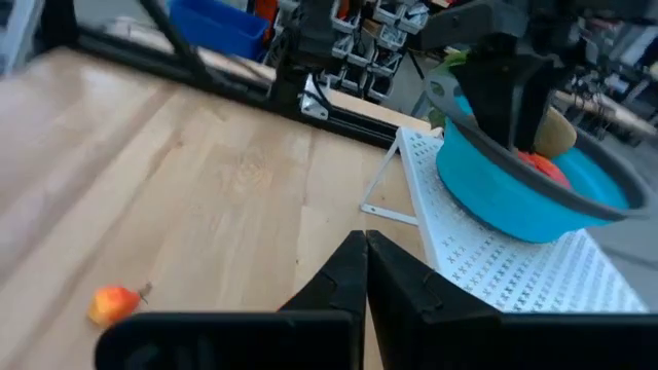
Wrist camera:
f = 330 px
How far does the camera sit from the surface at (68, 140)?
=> Looks like 395mm.
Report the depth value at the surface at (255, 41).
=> About 2087mm from the camera.
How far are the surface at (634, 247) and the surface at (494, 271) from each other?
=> About 3435mm.
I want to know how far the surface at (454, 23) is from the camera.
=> I'd estimate 205mm.
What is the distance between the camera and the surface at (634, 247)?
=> About 2715mm from the camera.
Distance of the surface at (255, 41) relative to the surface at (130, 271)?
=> roughly 2059mm
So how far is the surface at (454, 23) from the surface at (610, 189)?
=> Around 245mm.
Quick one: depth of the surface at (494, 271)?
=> I'd estimate 268mm.
